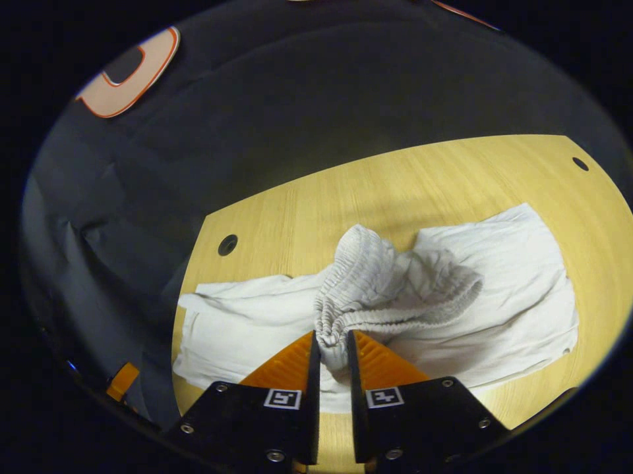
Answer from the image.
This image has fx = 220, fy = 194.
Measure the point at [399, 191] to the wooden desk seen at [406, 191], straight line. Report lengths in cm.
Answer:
1.2 centimeters
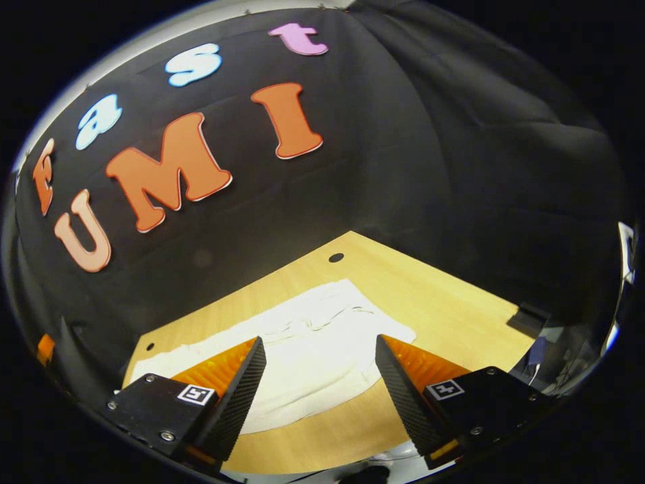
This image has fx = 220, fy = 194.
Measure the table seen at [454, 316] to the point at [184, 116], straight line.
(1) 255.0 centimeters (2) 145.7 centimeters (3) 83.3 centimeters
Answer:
3
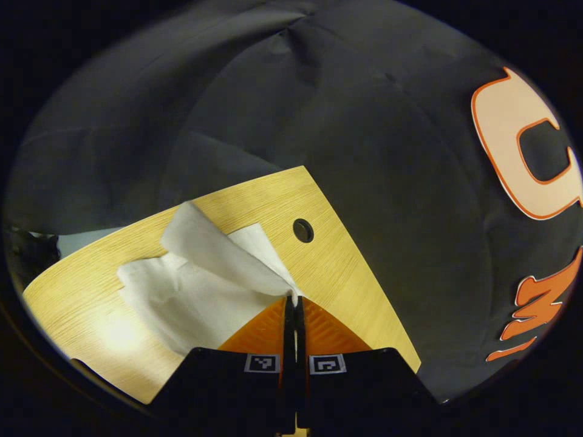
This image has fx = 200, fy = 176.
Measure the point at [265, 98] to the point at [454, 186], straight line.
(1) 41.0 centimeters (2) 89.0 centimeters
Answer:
1
